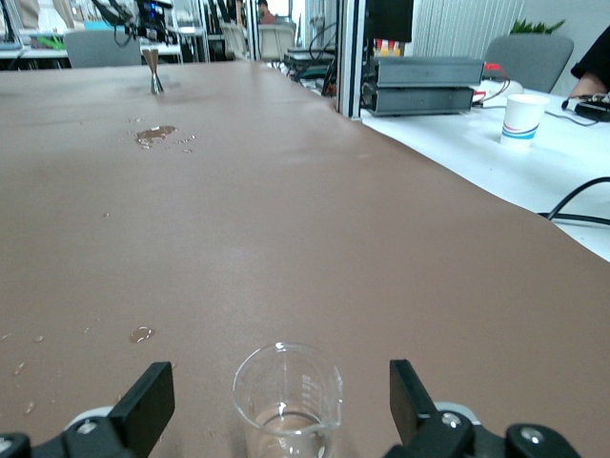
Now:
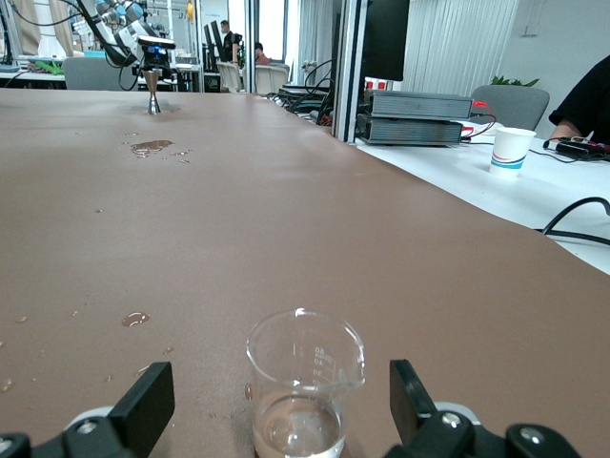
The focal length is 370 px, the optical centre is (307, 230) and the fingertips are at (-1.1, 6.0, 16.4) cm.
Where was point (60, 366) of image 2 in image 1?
[75, 387]
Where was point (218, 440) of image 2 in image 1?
[218, 457]
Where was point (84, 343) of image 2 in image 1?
[96, 361]
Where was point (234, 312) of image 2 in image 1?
[235, 323]
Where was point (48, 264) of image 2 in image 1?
[59, 278]
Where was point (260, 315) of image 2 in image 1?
[261, 324]
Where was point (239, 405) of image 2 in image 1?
[238, 423]
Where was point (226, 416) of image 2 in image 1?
[225, 434]
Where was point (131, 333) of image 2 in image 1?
[138, 349]
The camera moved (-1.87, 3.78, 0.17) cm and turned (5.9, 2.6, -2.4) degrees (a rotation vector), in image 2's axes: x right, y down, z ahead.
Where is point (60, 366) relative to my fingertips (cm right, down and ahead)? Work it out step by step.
In image 1: (75, 387)
Lens distortion: small
With the camera's turn undone = (75, 387) rotated by (-5.9, -2.6, 2.4) degrees = (30, 429)
Parallax in y = 429 - 366 = 63 px
Pixels from centre = 429 - 230 = 199 px
Depth = (focal length × move down - pixels from centre × move ahead) / parallax = (370 × 3.78 - 199 × 0.17) / 63 = (1398.6 - 33.83) / 63 = 1364.77 / 63 = 21.7 cm
Right of the camera ≈ -14.7 cm
Down from the camera ≈ 8.1 cm
From the fingertips = (right, down, depth) - fingertips = (-14.7, 8.1, 21.7) - (-1.1, 6.0, 16.4) = (-13.6, 2.1, 5.3) cm
If I closed now, would that point be between the fingertips? no
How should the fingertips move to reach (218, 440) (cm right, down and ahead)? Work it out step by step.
In image 1: (218, 457)
Lens distortion: small
With the camera's turn undone = (218, 457) rotated by (-5.9, -2.6, 2.4) degrees = (182, 512)
Parallax in y = 512 - 440 = 72 px
Pixels from centre = 512 - 230 = 282 px
Depth = (focal length × move down - pixels from centre × move ahead) / parallax = (370 × 3.78 - 282 × 0.17) / 72 = (1398.6 - 47.94) / 72 = 1350.66 / 72 = 18.8 cm
Right of the camera = (x - centre x) × depth / focal length = (218 - 307) × 18.8 / 370 = -4.5 cm
Down from the camera = (y - centre y) × depth / focal length = (440 - 230) × 18.8 / 370 = 10.7 cm
From the fingertips = (right, down, depth) - fingertips = (-4.5, 10.7, 18.8) - (-1.1, 6.0, 16.4) = (-3.4, 4.7, 2.4) cm
If I closed now, would that point be between the fingertips? no
